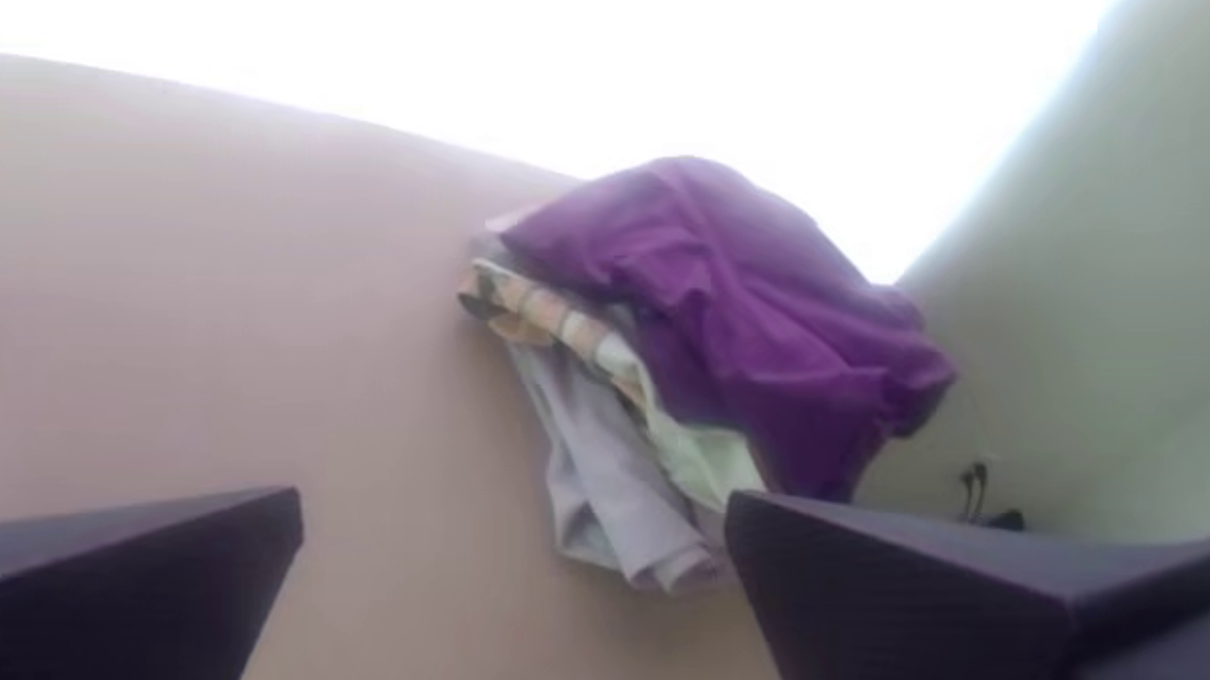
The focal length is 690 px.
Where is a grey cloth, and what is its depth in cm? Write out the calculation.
Position in the image: (621, 512)
Edges: (551, 504), (646, 443)
Size in the image = √((646 − 551)² + (504 − 443)²) = 113 px
Real size ≈ 6.5 cm
Depth = focal length × real size / size in the image = 690 × 6.5 / 113 = 39.7 cm
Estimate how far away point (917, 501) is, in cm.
131.3
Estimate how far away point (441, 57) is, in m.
0.756
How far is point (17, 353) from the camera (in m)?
0.374
